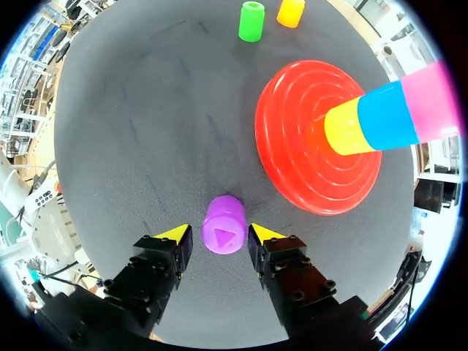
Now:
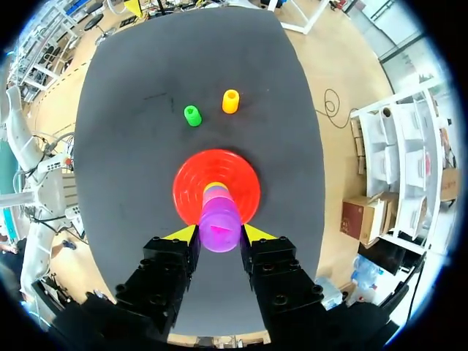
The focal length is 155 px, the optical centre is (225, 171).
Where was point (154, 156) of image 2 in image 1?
[193, 97]
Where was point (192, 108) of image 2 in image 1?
[256, 3]
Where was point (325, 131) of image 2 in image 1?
hidden
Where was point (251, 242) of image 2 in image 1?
on the gripper
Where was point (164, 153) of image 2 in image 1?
[212, 86]
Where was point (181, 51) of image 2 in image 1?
out of view
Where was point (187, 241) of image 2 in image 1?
on the gripper
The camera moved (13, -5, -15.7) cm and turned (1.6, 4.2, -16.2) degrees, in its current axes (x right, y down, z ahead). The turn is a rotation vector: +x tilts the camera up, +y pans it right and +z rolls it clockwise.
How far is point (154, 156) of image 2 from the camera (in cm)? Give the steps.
Same point in image 1: (193, 97)
Lens distortion: too large to triangulate
Depth by eye ≈ 30.7 cm
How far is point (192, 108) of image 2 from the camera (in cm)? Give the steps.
Same point in image 1: (256, 3)
Lens distortion: too large to triangulate
Depth by eye ≈ 25.2 cm
